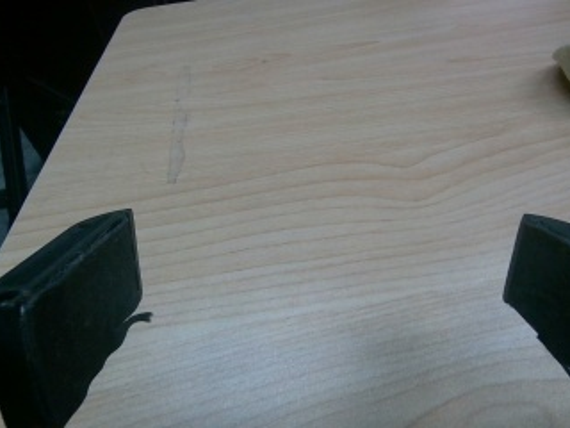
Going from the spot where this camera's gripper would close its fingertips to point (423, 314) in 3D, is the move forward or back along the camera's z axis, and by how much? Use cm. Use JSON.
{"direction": "forward", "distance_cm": 2.4}

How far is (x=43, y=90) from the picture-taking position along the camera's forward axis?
115.3 cm

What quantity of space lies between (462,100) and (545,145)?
0.058 meters

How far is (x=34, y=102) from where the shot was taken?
114.8 cm

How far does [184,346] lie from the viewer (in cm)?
13.9

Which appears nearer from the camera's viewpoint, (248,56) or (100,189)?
(100,189)

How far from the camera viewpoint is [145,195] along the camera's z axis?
204mm

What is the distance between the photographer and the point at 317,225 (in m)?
0.174

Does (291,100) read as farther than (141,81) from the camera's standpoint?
No

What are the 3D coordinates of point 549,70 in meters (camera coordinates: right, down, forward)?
(0.175, -0.095, 0.253)

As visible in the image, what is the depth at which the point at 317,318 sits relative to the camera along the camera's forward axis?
14.1 cm

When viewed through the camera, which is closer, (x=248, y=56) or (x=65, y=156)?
(x=65, y=156)

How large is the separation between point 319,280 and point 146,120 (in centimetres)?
17.7

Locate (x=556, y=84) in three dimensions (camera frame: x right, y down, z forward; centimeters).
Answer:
(17.0, -8.1, 23.9)

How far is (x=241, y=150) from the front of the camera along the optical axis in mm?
223

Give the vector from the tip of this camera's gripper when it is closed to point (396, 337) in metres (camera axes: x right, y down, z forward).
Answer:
(0.028, 0.035, 0.019)

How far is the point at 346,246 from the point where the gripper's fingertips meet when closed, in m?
0.053

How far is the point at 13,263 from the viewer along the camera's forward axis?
0.178 meters

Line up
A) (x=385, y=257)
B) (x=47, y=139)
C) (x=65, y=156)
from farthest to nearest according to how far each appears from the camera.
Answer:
(x=47, y=139) > (x=65, y=156) > (x=385, y=257)

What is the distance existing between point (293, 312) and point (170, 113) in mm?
180

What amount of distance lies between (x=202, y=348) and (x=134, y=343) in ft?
0.086

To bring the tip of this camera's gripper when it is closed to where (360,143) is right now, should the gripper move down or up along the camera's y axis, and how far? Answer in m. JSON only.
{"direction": "up", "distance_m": 0.047}

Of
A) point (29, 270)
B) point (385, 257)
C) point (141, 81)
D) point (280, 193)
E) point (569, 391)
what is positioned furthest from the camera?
point (141, 81)

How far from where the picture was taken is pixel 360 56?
0.300m

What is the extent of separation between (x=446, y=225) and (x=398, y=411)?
0.082 metres

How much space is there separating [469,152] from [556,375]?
116 millimetres

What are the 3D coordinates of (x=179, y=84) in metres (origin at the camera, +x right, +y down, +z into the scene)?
(-0.081, -0.099, 0.295)
